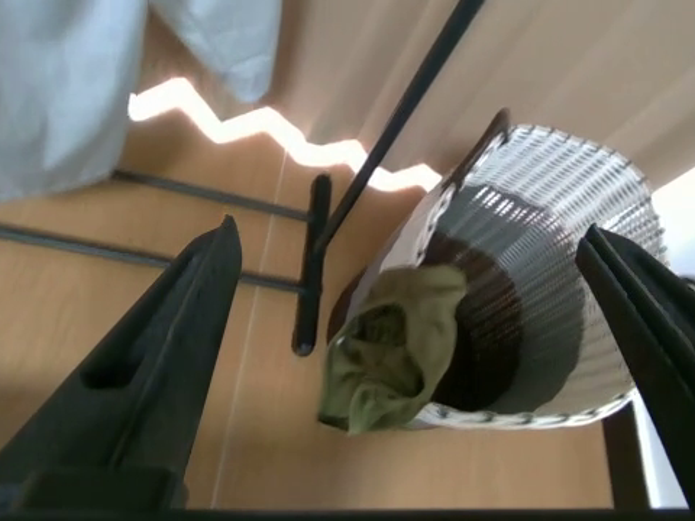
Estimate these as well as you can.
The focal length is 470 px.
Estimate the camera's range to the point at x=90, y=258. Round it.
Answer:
0.76 meters
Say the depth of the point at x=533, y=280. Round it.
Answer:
0.80 meters
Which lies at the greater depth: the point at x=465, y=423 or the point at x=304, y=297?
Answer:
the point at x=304, y=297
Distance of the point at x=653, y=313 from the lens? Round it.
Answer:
0.12 meters
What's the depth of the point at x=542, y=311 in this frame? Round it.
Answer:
0.78 meters
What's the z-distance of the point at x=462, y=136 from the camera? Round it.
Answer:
0.98 meters
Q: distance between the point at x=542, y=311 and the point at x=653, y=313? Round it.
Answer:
0.71 meters
